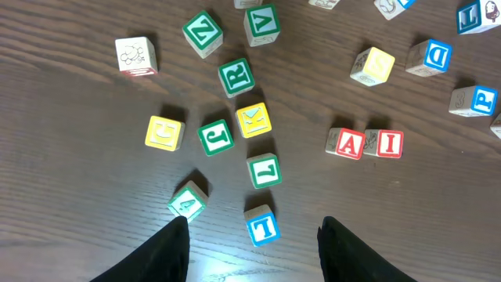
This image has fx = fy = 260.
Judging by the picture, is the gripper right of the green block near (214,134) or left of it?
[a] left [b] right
b
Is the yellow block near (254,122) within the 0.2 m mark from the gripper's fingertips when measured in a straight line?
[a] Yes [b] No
a
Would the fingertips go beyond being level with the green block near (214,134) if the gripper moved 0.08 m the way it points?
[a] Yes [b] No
b
